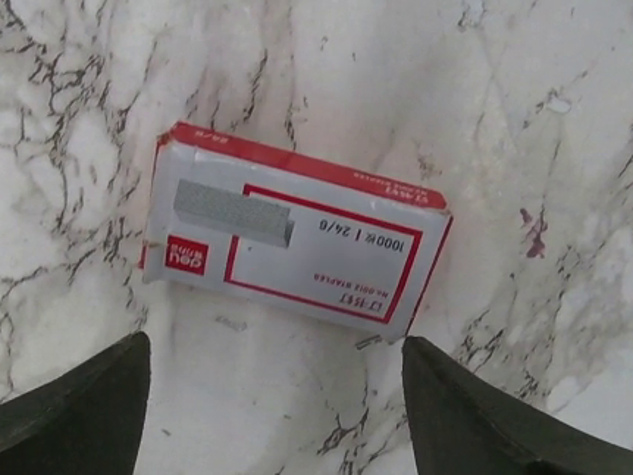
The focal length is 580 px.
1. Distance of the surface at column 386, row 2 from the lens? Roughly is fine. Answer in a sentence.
The surface at column 386, row 2 appears at a camera distance of 13 cm.
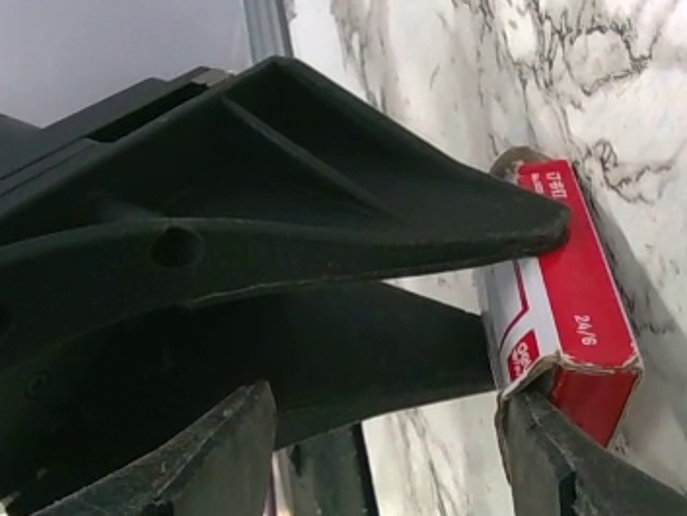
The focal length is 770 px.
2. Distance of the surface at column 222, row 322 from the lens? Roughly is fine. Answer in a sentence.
The surface at column 222, row 322 appears at a camera distance of 20 cm.
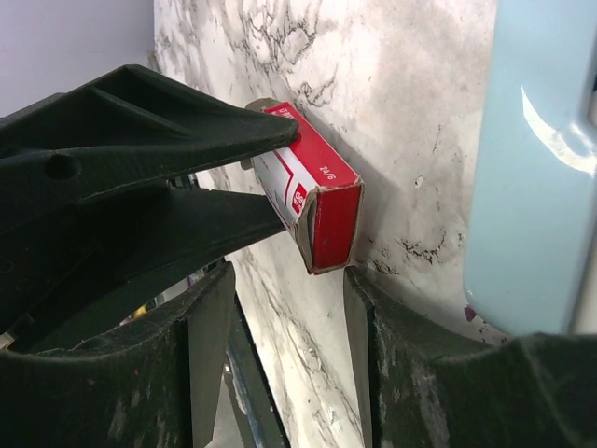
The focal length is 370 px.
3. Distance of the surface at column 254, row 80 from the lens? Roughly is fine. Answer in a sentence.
The surface at column 254, row 80 appears at a camera distance of 21 cm.
